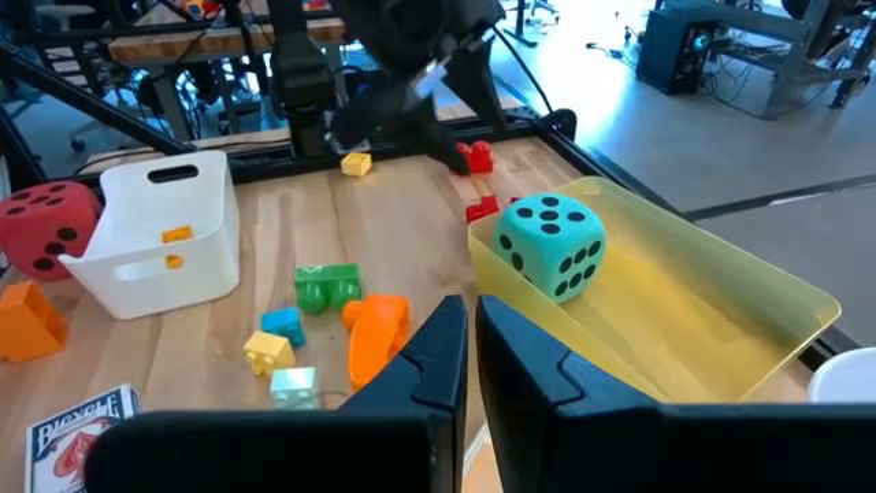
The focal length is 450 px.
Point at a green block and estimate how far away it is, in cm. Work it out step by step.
Pixel: (326, 282)
Edge pixels: (297, 291), (361, 286)
Apparent span = sqrt((361 - 297)^2 + (291 - 286)^2) = 64 px
True span: about 6.1 cm
Depth = focal length * true span / apparent span = 450 * 6.1 / 64 = 42.9 cm
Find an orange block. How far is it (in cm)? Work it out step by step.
Pixel: (32, 322)
Edge pixels: (33, 284), (33, 358)
Apparent span = 358 - 284 = 74 px
True span: about 6.8 cm
Depth = focal length * true span / apparent span = 450 * 6.8 / 74 = 41.4 cm
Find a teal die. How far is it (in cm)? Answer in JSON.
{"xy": [549, 234], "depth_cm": 38.8}
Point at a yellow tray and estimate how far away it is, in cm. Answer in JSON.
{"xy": [691, 319], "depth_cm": 41.5}
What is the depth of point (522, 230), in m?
0.399
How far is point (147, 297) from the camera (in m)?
0.425
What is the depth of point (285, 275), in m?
0.481
